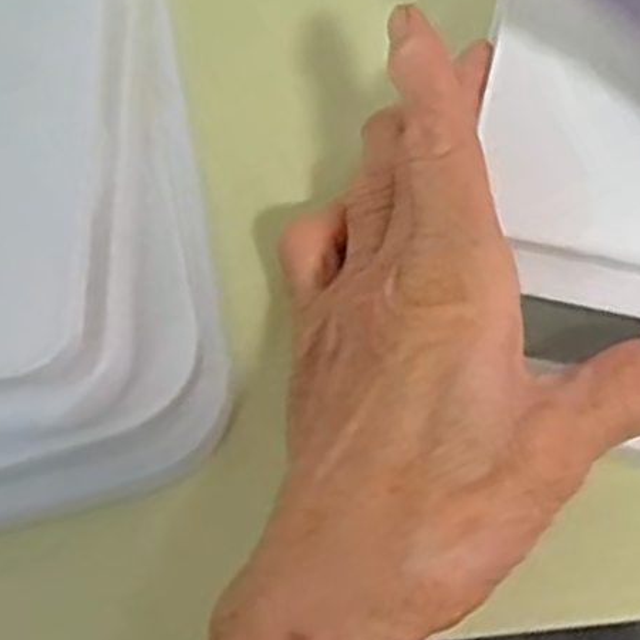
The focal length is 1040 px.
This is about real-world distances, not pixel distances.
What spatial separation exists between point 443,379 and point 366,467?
0.087 ft

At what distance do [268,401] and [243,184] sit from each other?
0.238 feet

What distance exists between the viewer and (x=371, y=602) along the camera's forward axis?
23.6 centimetres

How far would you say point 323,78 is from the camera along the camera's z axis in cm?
34.7

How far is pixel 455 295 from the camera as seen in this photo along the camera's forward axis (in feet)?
0.799

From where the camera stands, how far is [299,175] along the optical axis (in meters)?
0.336

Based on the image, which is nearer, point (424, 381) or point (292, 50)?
point (424, 381)

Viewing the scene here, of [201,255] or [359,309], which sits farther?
[201,255]

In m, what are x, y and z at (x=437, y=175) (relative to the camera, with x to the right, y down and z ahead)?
(0.030, -0.037, 0.262)

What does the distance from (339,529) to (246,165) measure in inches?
5.47

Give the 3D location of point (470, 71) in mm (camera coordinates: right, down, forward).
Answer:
(44, -74, 302)

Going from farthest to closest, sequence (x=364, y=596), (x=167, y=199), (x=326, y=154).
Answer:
(x=326, y=154), (x=167, y=199), (x=364, y=596)

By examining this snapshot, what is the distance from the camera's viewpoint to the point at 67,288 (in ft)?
0.854

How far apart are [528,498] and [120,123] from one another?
14.7 centimetres

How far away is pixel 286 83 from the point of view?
1.139 feet

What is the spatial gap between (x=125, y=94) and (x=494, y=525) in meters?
0.153

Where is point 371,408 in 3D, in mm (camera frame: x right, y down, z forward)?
(13, 21, 252)

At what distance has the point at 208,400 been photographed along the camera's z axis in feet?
0.971

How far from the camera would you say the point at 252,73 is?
1.143 ft

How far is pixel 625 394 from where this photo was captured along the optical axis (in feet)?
0.867

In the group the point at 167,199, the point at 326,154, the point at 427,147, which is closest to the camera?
the point at 427,147

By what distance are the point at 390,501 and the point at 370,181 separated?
0.328 feet

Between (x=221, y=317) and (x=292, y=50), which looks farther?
(x=292, y=50)
